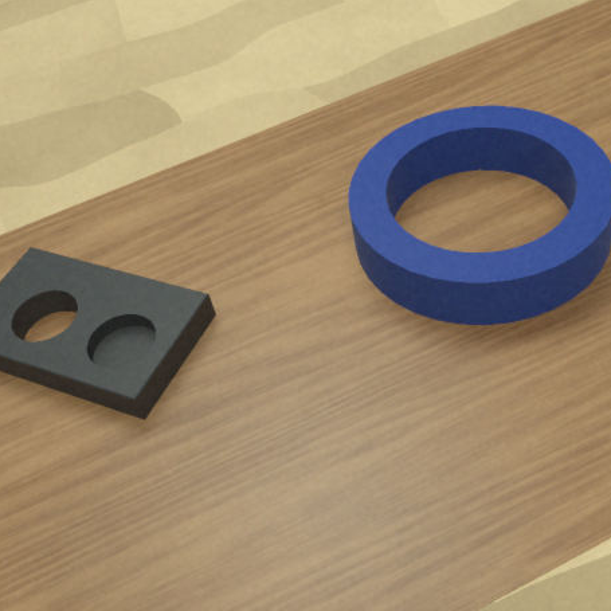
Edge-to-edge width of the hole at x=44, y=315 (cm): 2.7 cm
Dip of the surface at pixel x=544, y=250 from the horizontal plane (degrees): 0°
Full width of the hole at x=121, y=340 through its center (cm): 2.7 cm
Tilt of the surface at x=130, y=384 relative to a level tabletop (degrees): 0°
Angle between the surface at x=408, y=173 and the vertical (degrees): 0°
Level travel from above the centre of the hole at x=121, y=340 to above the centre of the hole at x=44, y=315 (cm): 3.9 cm
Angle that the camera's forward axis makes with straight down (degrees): 43°
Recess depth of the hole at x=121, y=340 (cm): 0.7 cm
